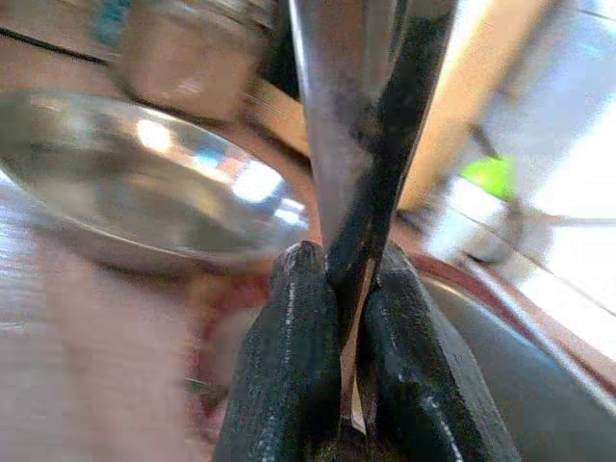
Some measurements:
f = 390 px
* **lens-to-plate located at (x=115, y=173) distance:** 24.5 cm
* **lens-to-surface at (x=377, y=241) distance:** 6.5 cm
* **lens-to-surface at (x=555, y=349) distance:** 33.7 cm
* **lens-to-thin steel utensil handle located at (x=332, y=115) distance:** 6.0 cm
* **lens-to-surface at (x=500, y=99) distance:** 45.0 cm
